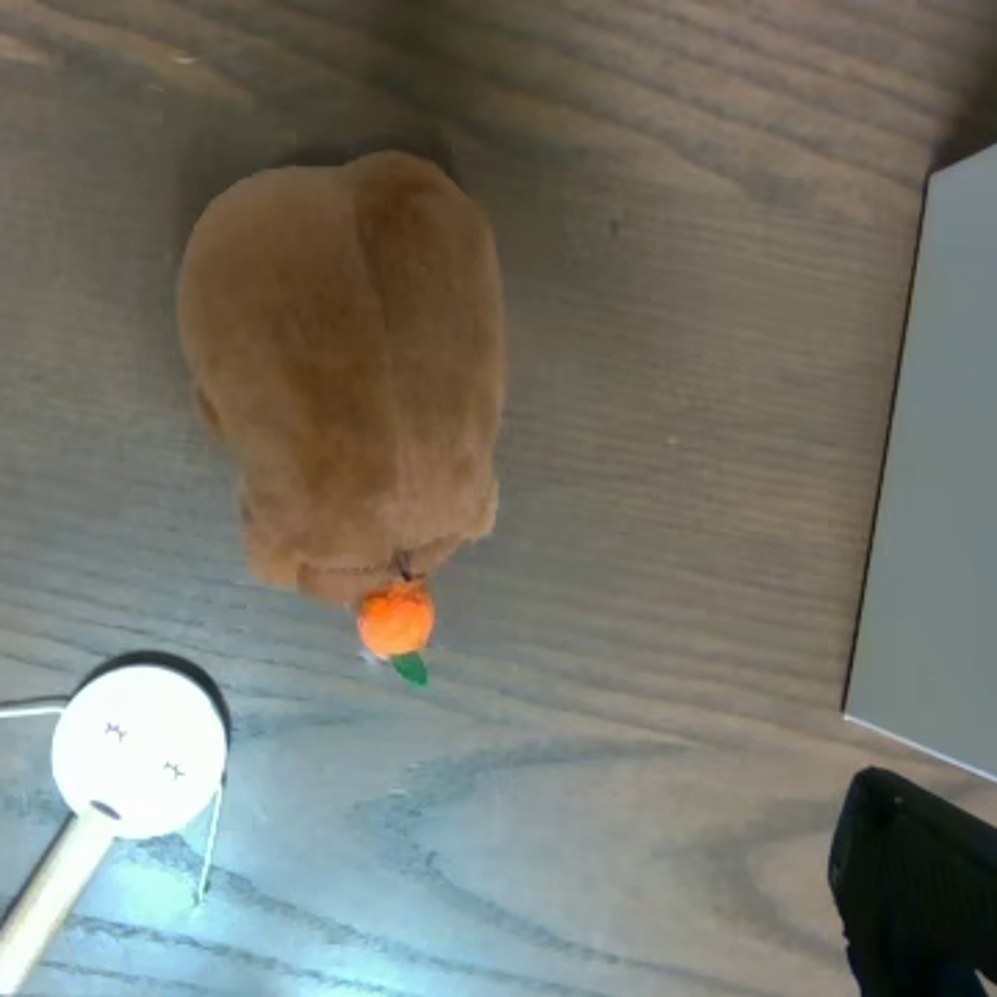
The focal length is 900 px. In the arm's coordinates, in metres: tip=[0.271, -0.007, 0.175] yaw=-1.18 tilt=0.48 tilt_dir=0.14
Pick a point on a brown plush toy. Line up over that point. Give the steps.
Brown plush toy: pixel (339, 294)
Going straight down, the gripper lands at: (308, 614)
Offset right in the picture: about 0.002 m
Offset up in the picture: about 0.080 m
Picture right, in the arm's axes = (cos(yaw), sin(yaw)) = (cos(-1.18), sin(-1.18)) = (0.381, -0.925)
Picture up, in the arm's axes = (-sin(yaw), cos(yaw)) = (0.925, 0.381)
Move = offset right * picture right + offset up * picture up = 0.002 * (0.381, -0.925) + 0.080 * (0.925, 0.381) = (0.075, 0.029) m
New position = tip + move = (0.271, -0.007) + (0.075, 0.029) = (0.346, 0.022) m
Length of the move = sqrt(0.075^2 + 0.029^2) = 0.080 m
Already lined up (within 0.02 m)? 0.080 >= 0.02, so no
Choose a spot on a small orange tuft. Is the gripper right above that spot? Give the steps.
Small orange tuft: pixel (400, 607)
Going straight down, the gripper lands at: (308, 614)
Offset right in the picture: about 0.021 m
Offset up in the picture: about 0.007 m
Picture right, in the arm's axes = (cos(yaw), sin(yaw)) = (cos(-1.18), sin(-1.18)) = (0.381, -0.925)
Picture up, in the arm's axes = (-sin(yaw), cos(yaw)) = (0.925, 0.381)
Move = offset right * picture right + offset up * picture up = 0.021 * (0.381, -0.925) + 0.007 * (0.925, 0.381) = (0.014, -0.017) m
New position = tip + move = (0.271, -0.007) + (0.014, -0.017) = (0.285, -0.024) m
Length of the move = sqrt(0.014^2 + (-0.017)^2) = 0.022 m
Lined up (within 0.02 m)? 0.022 >= 0.02, so no
